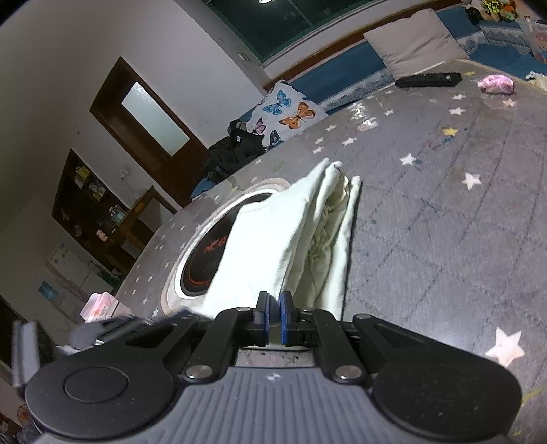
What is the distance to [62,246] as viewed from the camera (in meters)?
3.695

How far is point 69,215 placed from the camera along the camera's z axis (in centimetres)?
375.7

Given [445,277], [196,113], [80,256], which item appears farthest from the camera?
[80,256]

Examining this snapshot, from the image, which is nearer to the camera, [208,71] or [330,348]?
[330,348]

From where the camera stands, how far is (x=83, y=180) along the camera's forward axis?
2999mm

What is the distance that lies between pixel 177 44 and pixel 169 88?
1.494 feet

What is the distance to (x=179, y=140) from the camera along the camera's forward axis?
8.703 feet

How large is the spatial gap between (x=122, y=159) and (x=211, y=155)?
1.600 meters

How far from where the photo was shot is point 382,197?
0.256 m

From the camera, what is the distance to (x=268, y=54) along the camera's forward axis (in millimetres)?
2194

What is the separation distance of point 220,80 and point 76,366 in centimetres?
232.7

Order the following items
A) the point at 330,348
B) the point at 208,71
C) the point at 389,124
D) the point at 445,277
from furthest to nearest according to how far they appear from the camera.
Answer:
the point at 208,71, the point at 389,124, the point at 445,277, the point at 330,348

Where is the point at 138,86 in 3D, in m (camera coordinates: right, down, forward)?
(-1.526, -1.705, 2.205)

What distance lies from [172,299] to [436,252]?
1.377ft

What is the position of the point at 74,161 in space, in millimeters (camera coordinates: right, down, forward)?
(-2971, -1133, 2802)

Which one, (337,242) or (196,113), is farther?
(196,113)

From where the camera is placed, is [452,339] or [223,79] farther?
[223,79]

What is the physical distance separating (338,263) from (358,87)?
71.10 inches

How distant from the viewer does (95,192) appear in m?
3.251

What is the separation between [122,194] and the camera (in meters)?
3.042

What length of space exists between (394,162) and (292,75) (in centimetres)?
217.9

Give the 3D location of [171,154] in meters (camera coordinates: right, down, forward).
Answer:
(-1.243, -1.003, 2.807)

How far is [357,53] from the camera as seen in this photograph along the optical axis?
1387 mm
